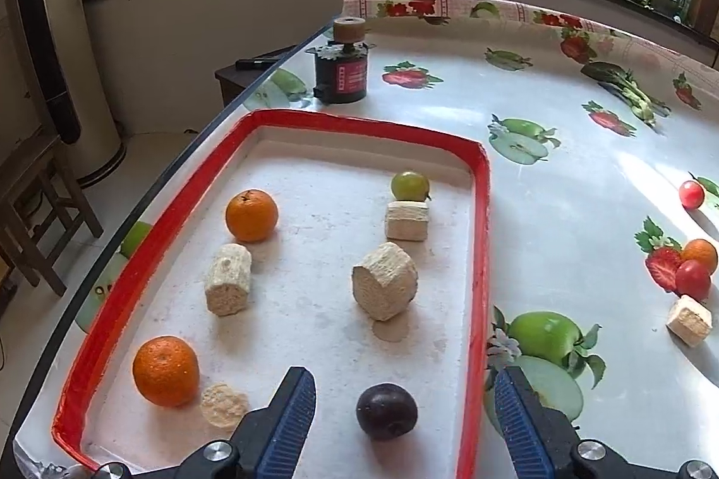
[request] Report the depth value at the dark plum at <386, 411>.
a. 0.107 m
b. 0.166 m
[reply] b
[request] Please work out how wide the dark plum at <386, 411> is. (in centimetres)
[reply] 2.8 cm.
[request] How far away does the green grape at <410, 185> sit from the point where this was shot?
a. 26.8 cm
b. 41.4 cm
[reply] a
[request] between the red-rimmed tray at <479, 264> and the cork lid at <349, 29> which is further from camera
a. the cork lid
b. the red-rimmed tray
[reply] a
